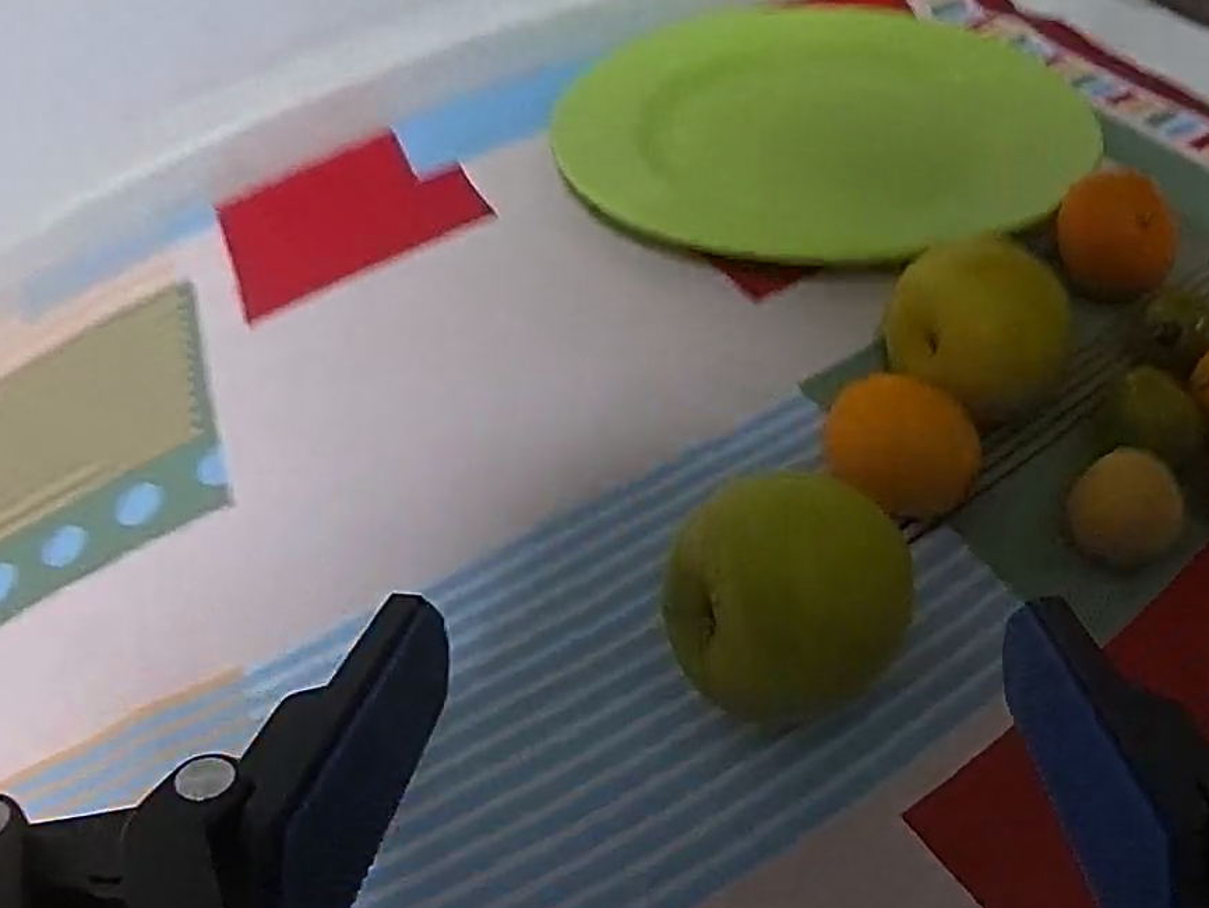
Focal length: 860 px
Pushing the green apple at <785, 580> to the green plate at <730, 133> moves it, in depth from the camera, farther
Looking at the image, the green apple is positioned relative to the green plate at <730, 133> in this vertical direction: down.
